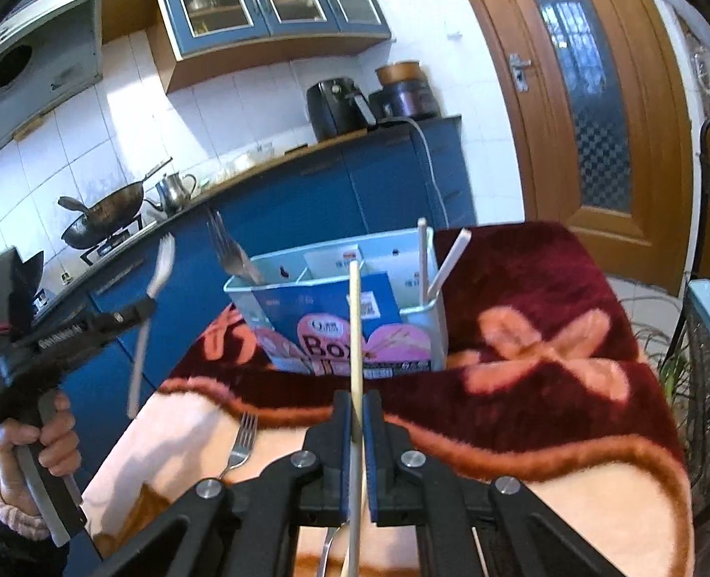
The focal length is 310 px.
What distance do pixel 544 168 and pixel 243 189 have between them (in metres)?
1.245

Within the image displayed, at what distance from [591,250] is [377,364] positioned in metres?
1.410

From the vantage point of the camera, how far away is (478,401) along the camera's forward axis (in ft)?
0.681

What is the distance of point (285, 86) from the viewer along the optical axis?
4.125ft

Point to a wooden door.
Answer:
[597, 100]

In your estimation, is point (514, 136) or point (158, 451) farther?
point (514, 136)

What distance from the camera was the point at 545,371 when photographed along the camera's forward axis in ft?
0.666

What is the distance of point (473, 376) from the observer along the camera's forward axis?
22.8cm

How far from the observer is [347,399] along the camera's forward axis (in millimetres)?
111

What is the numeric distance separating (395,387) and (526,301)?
16.5 cm

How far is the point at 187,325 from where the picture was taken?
72.9 centimetres

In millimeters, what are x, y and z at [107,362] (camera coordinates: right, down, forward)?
(-635, 167, 583)

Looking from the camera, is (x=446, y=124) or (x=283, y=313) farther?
(x=446, y=124)

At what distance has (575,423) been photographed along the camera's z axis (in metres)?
0.158

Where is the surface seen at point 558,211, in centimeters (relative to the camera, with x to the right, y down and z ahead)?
(95.1, -38.9, 119.0)

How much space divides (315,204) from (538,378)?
84.0cm

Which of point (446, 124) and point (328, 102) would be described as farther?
point (446, 124)

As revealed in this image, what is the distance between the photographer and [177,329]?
71.3cm
